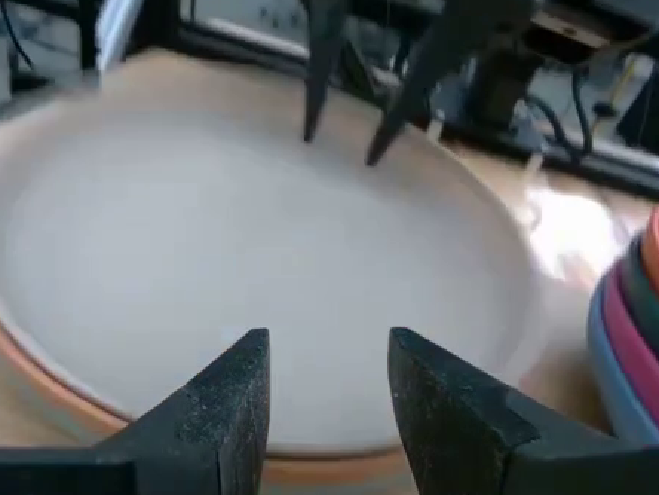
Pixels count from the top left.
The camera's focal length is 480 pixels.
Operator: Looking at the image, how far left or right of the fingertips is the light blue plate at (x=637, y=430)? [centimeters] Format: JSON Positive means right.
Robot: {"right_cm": 8.6}
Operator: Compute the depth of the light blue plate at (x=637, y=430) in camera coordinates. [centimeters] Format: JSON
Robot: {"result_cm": 13.2}
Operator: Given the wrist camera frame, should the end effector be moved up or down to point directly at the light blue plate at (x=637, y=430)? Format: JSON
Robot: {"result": "down"}
